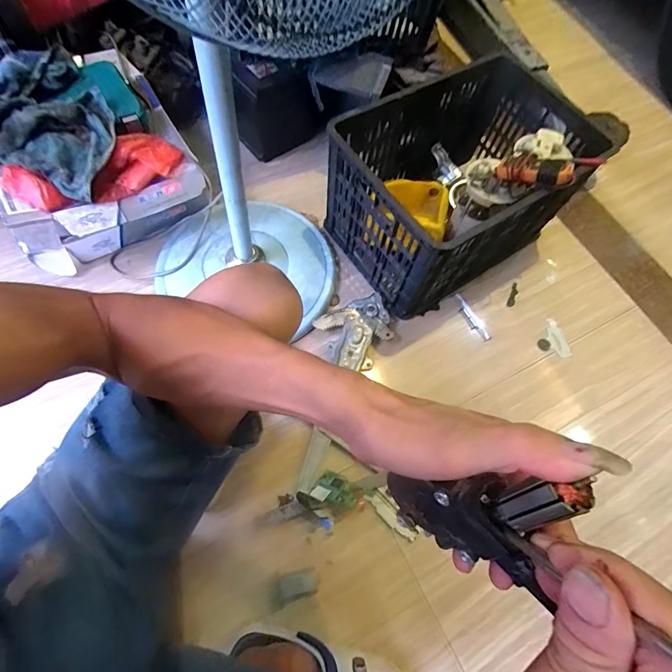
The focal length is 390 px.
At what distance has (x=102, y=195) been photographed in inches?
29.55

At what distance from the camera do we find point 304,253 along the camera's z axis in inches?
34.42

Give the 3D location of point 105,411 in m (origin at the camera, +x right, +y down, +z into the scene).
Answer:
(-0.209, 0.069, 0.351)

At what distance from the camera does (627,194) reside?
1.050 metres

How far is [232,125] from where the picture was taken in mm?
543

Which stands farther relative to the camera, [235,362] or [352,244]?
[352,244]

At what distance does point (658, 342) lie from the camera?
88.5 cm

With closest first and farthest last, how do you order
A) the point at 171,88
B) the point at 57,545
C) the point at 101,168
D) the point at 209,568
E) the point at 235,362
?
1. the point at 235,362
2. the point at 57,545
3. the point at 209,568
4. the point at 101,168
5. the point at 171,88

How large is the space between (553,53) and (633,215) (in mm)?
709

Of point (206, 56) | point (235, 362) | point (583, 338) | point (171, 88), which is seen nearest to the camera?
point (235, 362)

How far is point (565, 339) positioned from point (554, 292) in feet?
0.411

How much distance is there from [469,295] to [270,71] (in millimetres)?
661

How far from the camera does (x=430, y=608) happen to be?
2.172ft

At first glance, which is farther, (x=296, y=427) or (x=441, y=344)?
(x=441, y=344)

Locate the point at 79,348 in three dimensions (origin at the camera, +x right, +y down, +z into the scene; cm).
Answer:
(-16.6, 0.8, 24.9)

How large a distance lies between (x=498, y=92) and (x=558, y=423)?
0.756m

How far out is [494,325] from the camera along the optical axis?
2.886 feet

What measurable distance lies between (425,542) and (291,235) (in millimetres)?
688

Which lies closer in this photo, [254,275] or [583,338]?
[254,275]

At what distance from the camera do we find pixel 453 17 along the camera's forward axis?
1.395 meters

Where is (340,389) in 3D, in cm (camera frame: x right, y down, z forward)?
(0.3, 3.3, 23.8)

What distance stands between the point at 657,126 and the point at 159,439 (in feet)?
5.251

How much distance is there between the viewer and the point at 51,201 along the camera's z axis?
2.417ft
